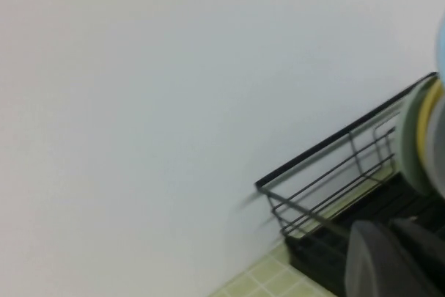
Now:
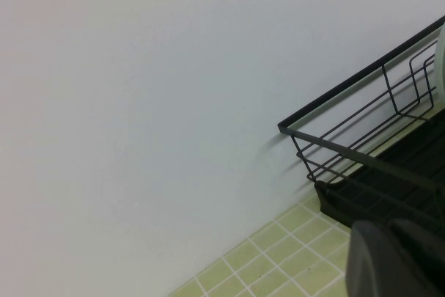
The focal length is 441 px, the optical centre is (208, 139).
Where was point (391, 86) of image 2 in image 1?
[356, 151]
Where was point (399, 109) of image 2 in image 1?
[363, 172]
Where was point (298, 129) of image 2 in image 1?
[272, 189]
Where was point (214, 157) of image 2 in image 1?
[195, 212]
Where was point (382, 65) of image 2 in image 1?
[348, 132]
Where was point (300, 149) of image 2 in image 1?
[274, 207]
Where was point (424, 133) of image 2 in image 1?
[384, 195]
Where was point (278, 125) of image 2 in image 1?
[256, 183]
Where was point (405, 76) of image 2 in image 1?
[369, 143]
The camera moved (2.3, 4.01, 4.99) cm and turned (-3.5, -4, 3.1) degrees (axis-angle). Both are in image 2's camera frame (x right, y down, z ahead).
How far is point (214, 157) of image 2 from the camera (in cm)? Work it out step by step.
In image 1: (195, 212)
Lens distortion: small
With the camera's turn undone = (195, 212) rotated by (3.5, 4, -3.1) degrees = (229, 184)
Disparity in y = 184 - 157 = 27 px
Pixels from centre = 184 - 139 = 45 px
Depth = (focal length · move down - pixels from centre · move ahead) / disparity = (441 · 4.01 - 45 · 4.99) / 27 = (1768.41 - 224.55) / 27 = 1543.86 / 27 = 57.2 cm
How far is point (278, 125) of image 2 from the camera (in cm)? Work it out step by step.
In image 1: (256, 183)
Lens distortion: small
With the camera's turn undone = (256, 183) rotated by (3.5, 4, -3.1) degrees = (289, 153)
Disparity in y = 153 - 125 = 28 px
Pixels from centre = 153 - 139 = 14 px
Depth = (focal length · move down - pixels from centre · move ahead) / disparity = (441 · 4.01 - 14 · 4.99) / 28 = (1768.41 - 69.86) / 28 = 1698.55 / 28 = 60.7 cm
